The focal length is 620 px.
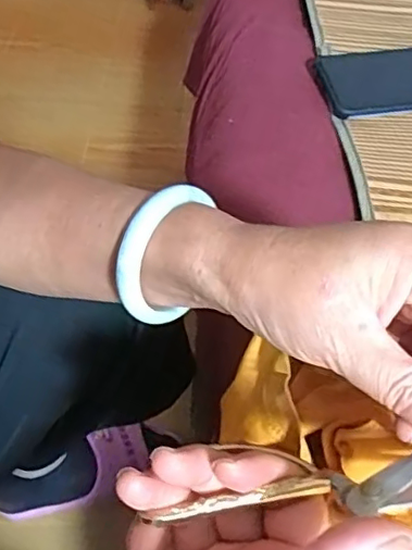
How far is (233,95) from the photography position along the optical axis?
0.617m

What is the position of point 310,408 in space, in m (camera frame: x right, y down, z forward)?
(0.053, 0.068, 0.324)

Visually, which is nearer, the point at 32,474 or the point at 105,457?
the point at 32,474

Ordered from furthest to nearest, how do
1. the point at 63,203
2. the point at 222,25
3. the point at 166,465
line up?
the point at 222,25 > the point at 63,203 > the point at 166,465

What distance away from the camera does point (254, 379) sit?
0.360m

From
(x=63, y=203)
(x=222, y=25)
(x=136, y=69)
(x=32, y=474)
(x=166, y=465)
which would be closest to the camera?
(x=166, y=465)

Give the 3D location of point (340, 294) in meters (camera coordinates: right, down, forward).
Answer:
(0.053, 0.007, 0.252)

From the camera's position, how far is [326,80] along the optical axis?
57.4 cm

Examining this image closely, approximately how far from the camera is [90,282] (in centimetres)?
34.6

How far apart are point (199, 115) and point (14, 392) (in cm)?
35.6

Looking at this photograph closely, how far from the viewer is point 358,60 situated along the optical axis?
588 millimetres

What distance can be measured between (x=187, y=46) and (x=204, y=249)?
130.7 cm

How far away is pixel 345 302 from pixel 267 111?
374 millimetres

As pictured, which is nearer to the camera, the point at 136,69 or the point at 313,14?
the point at 313,14

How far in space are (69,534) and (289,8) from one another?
2.184 ft

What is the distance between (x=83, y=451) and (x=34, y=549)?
136mm

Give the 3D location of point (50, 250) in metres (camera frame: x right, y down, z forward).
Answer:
(-0.088, -0.014, 0.343)

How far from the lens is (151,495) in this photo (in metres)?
0.233

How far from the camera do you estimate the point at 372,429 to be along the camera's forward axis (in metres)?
0.280

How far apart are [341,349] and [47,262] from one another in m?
0.179

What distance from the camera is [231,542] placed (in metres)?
0.257

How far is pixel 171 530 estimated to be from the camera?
261mm

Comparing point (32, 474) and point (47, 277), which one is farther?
point (32, 474)
